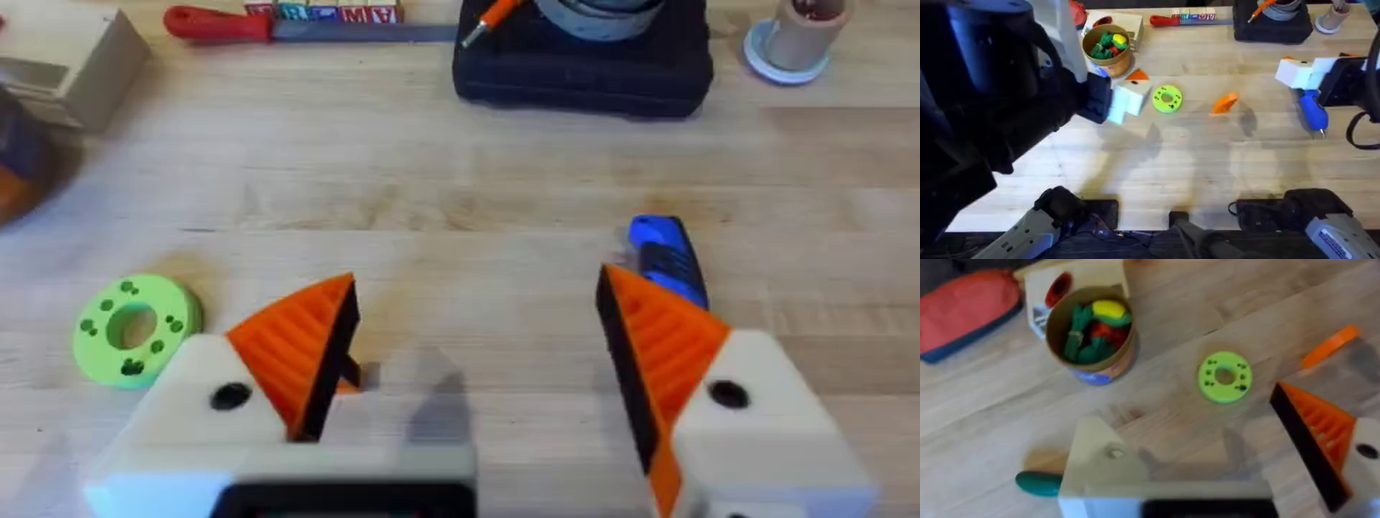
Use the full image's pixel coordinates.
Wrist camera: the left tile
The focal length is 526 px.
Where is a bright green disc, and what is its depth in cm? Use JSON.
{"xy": [129, 330], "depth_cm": 41.5}
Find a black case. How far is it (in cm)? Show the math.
Pixel: (584, 52)
Endpoints: (454, 59), (710, 59)
Size in the image = 710 − 454 = 256 px
True size ≈ 22.3 cm
Distance = focal length × true size / size in the image = 526 × 22.3 / 256 = 45.8 cm
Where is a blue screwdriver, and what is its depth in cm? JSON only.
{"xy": [661, 259], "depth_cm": 40.7}
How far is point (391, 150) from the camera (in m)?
0.491
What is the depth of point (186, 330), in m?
0.399
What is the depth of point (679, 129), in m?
0.501
